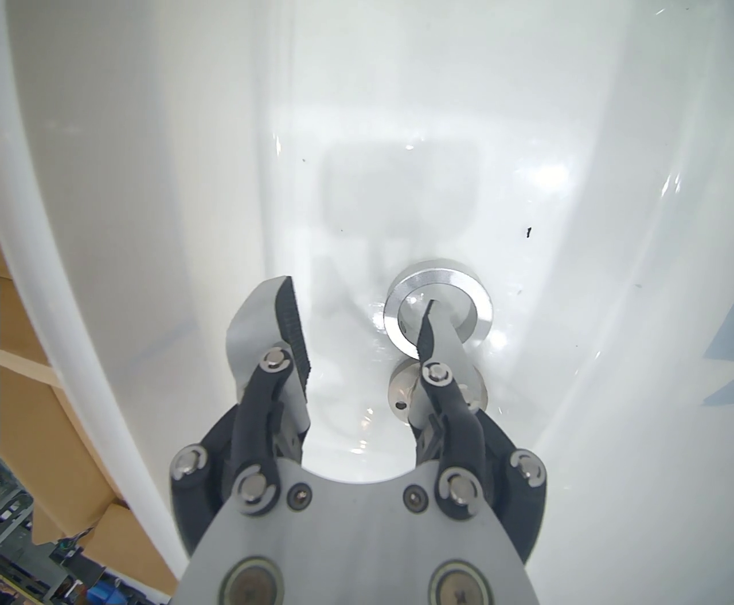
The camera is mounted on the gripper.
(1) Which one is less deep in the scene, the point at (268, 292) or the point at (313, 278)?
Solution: point at (268, 292)
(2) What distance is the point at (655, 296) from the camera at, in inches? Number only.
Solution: 4.8
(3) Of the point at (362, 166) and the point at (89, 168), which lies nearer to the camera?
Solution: point at (362, 166)
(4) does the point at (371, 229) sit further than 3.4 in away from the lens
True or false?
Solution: True.
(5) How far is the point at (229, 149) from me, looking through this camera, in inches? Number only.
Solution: 5.0
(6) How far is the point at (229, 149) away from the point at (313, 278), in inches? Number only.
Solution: 2.9
